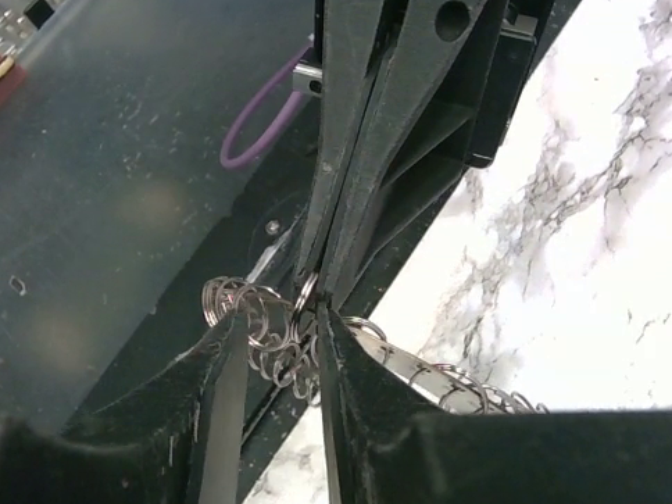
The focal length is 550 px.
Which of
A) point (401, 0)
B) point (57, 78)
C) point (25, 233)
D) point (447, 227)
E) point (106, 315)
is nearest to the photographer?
point (401, 0)

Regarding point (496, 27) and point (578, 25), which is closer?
point (496, 27)

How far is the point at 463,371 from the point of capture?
36.2 cm

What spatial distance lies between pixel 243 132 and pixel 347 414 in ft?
1.443

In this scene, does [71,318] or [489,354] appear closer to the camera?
[489,354]

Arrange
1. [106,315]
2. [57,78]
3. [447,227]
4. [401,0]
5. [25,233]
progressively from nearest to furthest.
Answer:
1. [401,0]
2. [447,227]
3. [106,315]
4. [25,233]
5. [57,78]

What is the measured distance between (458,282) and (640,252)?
0.121m

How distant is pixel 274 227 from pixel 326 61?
1.012 feet

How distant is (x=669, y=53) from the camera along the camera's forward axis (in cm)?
43.7

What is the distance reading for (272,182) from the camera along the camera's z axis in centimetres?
46.3

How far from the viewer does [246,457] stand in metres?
0.377

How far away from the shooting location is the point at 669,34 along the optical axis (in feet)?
1.460

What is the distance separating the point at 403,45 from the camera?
13.6cm

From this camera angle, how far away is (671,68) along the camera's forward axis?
43.2 cm

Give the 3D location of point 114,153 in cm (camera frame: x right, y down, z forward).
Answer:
(-21.6, -9.6, 51.7)

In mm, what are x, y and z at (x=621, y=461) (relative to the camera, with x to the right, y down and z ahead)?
(17, 12, 33)

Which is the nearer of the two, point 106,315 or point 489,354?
point 489,354

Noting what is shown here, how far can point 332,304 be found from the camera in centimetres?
14.6

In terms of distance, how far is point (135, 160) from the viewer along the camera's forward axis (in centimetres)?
50.8

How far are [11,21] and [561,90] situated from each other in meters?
0.619

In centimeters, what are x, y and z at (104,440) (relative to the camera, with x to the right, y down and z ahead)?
(-2.9, 2.4, 6.6)

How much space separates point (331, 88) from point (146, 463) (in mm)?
110
